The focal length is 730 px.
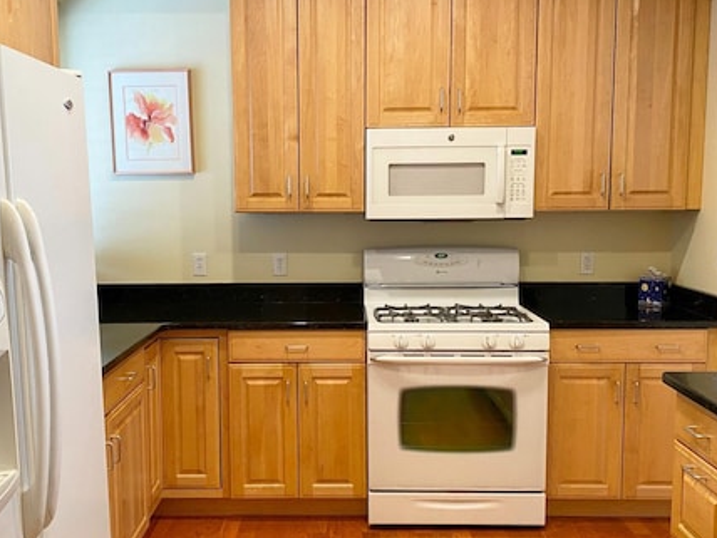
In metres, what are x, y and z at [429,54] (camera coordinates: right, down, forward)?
(0.31, -0.94, 3.23)

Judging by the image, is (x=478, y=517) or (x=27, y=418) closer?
(x=27, y=418)

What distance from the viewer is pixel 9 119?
4.27 ft

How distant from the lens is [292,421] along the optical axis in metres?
3.15

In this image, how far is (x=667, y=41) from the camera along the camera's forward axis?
3.25 metres

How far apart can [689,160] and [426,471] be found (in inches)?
71.1

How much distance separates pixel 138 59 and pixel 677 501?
9.65 feet

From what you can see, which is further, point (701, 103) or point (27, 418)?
point (701, 103)

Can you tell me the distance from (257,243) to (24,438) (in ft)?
7.79

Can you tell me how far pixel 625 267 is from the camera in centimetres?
366

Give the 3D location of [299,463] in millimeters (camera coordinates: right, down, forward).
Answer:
(-263, 857, 3168)

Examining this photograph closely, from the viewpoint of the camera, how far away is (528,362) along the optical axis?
3.03 m

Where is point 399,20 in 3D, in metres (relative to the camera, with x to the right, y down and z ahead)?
(0.18, -1.08, 3.21)

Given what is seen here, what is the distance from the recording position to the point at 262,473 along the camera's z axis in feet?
10.4

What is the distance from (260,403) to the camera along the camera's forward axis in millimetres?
3145

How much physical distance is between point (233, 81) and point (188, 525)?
1.98 meters

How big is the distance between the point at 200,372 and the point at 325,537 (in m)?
0.89

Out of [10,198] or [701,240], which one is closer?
[10,198]

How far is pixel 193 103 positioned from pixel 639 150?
81.9 inches

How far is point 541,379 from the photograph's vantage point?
3.06 metres

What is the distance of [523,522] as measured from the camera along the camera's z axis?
3119mm
